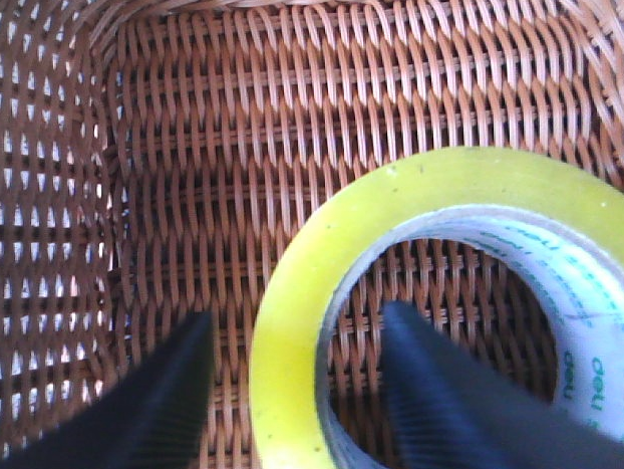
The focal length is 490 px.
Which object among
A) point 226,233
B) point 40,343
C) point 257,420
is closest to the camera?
point 257,420

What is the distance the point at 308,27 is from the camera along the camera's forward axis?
0.182 metres

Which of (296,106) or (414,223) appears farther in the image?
(296,106)

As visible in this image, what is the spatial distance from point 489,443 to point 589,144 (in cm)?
14.7

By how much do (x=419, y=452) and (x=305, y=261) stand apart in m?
0.049

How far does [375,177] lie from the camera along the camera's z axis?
0.123 metres

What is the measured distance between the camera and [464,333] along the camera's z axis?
0.172 metres

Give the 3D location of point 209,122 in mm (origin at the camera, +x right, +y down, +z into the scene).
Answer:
(-38, -41, 180)

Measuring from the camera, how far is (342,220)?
0.122 metres

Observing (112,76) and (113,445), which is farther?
(112,76)

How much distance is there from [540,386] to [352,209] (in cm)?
9.8

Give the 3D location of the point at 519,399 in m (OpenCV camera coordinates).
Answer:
(0.030, 0.024, 0.073)

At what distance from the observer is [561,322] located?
0.522ft

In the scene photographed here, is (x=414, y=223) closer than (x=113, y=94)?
Yes

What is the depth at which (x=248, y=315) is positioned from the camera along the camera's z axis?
17.3 centimetres

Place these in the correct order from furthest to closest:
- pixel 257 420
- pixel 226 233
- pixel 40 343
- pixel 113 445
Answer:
1. pixel 226 233
2. pixel 40 343
3. pixel 257 420
4. pixel 113 445

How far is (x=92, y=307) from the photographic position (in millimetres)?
164

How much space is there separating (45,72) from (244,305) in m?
0.100

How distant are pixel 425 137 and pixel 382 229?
0.069m

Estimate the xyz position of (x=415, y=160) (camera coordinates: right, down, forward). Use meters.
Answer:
(0.026, -0.019, 0.123)

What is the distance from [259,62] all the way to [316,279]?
0.099 meters

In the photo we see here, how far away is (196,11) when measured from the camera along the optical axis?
0.186 metres

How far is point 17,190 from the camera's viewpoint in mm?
143
